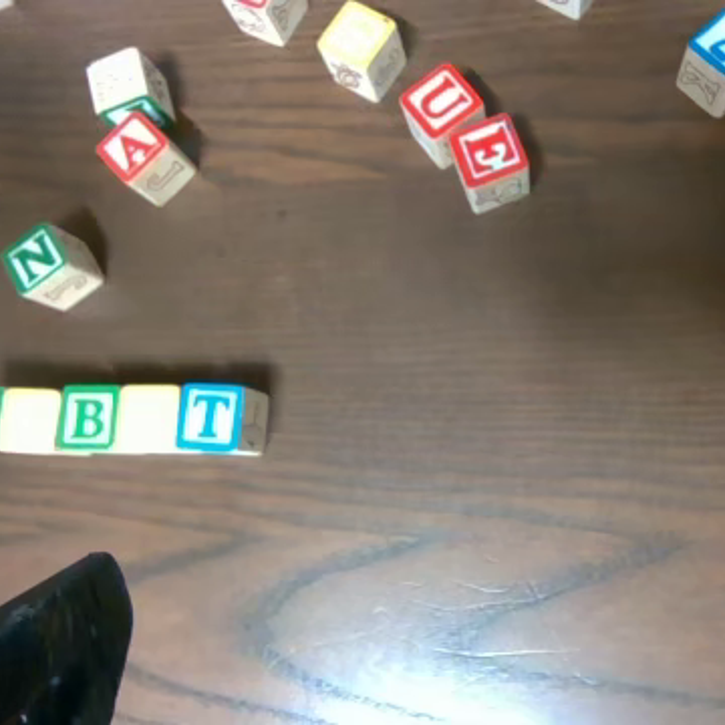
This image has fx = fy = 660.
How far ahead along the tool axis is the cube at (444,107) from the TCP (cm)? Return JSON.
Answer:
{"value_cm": 25}
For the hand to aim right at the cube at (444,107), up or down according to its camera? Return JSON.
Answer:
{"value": "up"}
